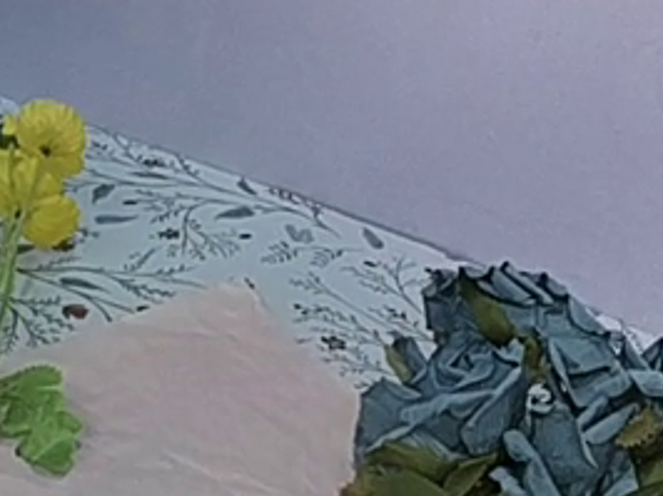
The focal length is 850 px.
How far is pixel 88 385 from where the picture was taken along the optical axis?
41.1cm

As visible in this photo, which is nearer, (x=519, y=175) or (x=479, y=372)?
(x=479, y=372)

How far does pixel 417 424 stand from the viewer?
0.340 meters

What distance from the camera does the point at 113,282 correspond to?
49.9cm

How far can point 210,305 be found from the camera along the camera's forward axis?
49.8 cm

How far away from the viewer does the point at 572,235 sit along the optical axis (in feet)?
1.909

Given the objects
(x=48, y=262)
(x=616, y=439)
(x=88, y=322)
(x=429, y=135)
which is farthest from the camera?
(x=429, y=135)

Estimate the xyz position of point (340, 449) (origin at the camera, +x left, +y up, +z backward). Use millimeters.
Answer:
(-6, -99, -413)

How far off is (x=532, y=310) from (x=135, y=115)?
405 mm

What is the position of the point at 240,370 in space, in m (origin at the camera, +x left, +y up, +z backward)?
(0.049, -0.066, -0.452)

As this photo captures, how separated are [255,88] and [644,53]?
0.925ft

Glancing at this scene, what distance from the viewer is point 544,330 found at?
0.382 meters

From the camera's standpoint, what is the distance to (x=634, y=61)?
520mm

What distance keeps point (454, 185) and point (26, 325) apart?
0.312 metres

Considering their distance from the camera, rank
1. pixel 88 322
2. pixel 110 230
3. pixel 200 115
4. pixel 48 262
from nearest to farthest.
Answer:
pixel 88 322 < pixel 48 262 < pixel 110 230 < pixel 200 115

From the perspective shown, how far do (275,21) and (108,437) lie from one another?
33.9 cm

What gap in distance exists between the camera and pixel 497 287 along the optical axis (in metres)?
0.380

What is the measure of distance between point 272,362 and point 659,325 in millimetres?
294

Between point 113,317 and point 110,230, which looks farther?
point 110,230

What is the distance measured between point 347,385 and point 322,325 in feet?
0.183

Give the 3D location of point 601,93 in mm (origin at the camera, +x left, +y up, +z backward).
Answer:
(-180, 100, -536)

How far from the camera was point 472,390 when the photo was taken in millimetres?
332

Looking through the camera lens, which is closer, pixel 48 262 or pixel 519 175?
pixel 48 262
